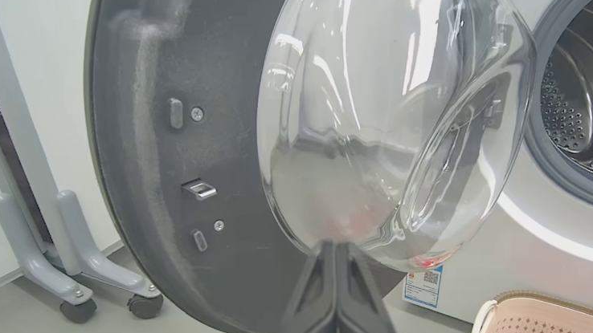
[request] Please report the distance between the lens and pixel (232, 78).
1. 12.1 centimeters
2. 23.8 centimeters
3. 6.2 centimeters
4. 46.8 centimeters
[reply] 2
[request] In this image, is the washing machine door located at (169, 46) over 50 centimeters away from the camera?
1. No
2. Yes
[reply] 1
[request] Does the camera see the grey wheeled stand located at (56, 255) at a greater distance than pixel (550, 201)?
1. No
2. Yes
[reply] 2
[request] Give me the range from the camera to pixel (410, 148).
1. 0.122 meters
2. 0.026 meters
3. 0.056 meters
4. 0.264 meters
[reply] 4
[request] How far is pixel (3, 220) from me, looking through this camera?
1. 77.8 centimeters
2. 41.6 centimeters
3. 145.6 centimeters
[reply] 1
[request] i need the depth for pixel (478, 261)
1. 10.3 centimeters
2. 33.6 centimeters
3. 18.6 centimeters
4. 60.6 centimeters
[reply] 4
